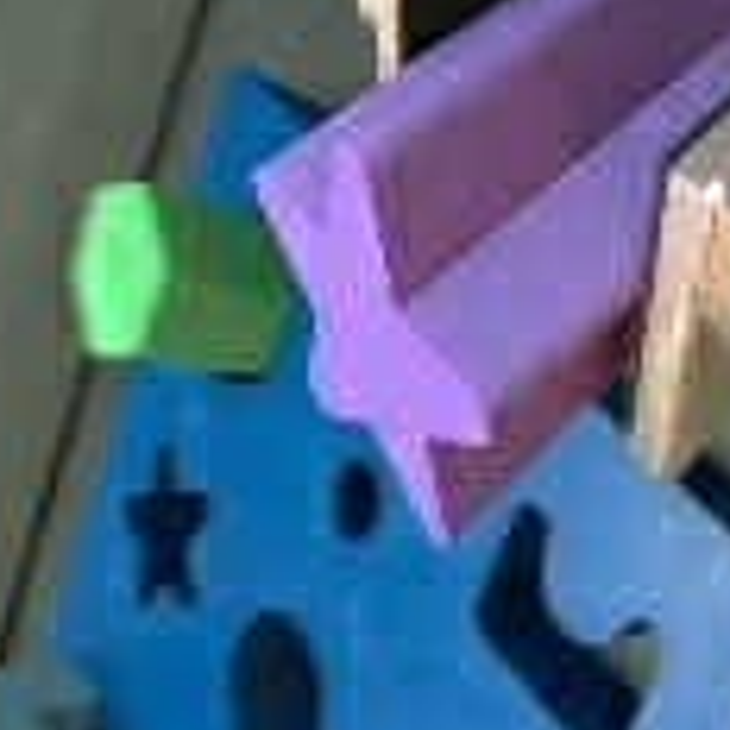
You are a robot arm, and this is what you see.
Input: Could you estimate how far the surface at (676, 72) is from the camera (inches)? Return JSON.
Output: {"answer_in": 5.6}
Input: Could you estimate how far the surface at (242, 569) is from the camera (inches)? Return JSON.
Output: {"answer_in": 12.9}
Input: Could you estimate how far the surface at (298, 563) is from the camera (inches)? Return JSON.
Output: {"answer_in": 12.3}
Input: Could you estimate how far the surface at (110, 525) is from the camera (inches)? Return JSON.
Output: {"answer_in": 14.7}
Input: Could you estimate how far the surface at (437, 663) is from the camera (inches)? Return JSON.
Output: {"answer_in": 10.9}
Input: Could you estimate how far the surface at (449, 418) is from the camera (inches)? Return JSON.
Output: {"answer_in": 4.6}
